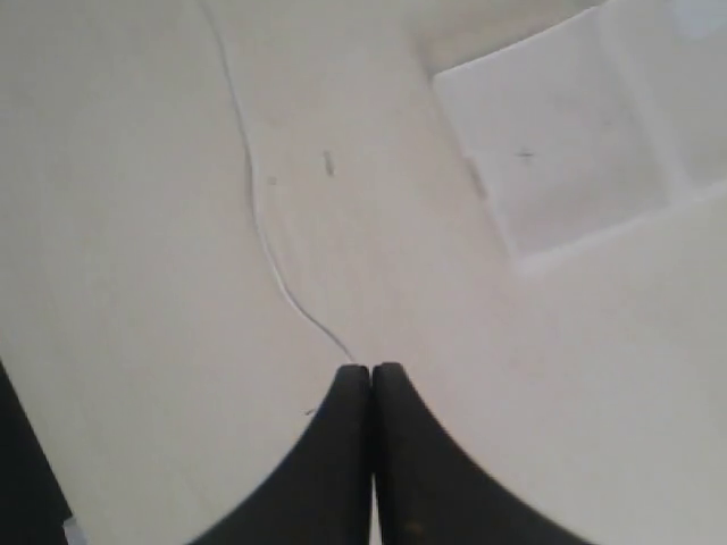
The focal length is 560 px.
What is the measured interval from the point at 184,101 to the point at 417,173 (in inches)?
5.16

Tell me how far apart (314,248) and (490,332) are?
0.344ft

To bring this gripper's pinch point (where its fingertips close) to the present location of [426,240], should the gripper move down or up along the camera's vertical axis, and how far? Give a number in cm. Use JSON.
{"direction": "up", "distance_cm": 3.9}

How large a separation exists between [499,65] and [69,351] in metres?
0.281

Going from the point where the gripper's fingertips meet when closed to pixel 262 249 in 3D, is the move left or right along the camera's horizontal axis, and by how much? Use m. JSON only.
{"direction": "left", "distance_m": 0.055}

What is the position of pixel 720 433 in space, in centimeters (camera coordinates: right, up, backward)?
(18.9, -9.6, -29.7)

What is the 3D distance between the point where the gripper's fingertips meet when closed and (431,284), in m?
0.185

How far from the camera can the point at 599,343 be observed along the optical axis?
0.298 m

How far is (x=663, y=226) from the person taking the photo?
0.294 metres

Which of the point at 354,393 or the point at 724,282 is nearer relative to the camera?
the point at 354,393

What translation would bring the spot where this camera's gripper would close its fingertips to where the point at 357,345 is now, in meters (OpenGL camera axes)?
(-0.004, -0.019, -0.185)

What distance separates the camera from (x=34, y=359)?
0.316m

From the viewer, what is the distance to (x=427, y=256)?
0.985 ft

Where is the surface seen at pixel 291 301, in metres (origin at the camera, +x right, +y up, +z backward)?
(-0.039, -0.028, -0.305)

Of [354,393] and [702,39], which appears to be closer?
[354,393]

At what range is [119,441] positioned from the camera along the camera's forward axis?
316 millimetres

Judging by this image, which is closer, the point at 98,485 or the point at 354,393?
the point at 354,393

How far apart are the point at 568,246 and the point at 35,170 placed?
29.0 centimetres

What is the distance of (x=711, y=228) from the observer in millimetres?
294

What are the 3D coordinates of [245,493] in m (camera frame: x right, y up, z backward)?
(-0.065, -0.136, -0.315)

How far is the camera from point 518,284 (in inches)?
11.76

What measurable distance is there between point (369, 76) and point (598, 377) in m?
0.201

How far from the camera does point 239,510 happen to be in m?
0.069

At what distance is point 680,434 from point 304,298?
212 millimetres

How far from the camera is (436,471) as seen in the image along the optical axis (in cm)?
7.7
